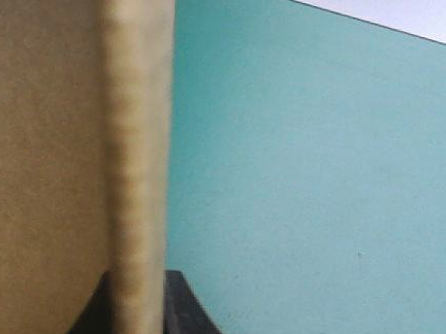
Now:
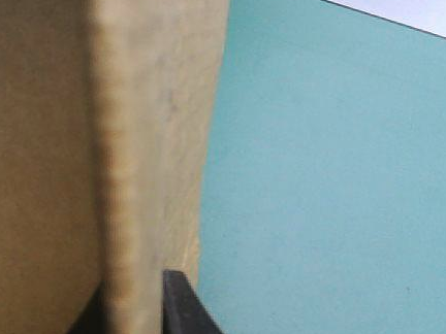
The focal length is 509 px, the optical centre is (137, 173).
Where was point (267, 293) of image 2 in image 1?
[222, 253]
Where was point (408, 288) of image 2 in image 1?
[345, 244]
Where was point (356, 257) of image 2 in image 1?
[300, 219]
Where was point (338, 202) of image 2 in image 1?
[285, 173]
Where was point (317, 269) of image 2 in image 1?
[265, 231]
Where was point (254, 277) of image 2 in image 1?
[210, 240]
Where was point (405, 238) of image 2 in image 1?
[344, 202]
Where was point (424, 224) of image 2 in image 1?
[362, 189]
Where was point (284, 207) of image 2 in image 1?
[238, 179]
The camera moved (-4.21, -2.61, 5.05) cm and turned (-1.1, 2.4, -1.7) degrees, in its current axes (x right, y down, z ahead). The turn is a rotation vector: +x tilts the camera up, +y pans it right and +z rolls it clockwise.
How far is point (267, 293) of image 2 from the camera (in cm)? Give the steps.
Match in image 1: (222, 253)
Lens distortion: small
With the camera's turn undone = (222, 253) rotated by (1.1, -2.4, 1.7) degrees = (198, 245)
Disparity in x = 198 − 267 = -69 px
Pixels from centre = 198 − 137 = 61 px
Depth = (focal length × move right − pixels from centre × move ahead) ÷ disparity = (509 × (-4.21) − 61 × 5.05) ÷ (-69) = (-2142.89 − 308.05) ÷ (-69) = -2450.94 ÷ (-69) = 35.5 cm
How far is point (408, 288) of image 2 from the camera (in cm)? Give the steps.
Match in image 1: (345, 244)
Lens distortion: small
With the camera's turn undone = (345, 244) rotated by (1.1, -2.4, 1.7) degrees = (318, 239)
Disparity in x = 318 − 408 = -90 px
Pixels from centre = 318 − 137 = 181 px
Depth = (focal length × move right − pixels from centre × move ahead) ÷ disparity = (509 × (-4.21) − 181 × 5.05) ÷ (-90) = (-2142.89 − 914.05) ÷ (-90) = -3056.94 ÷ (-90) = 34.0 cm
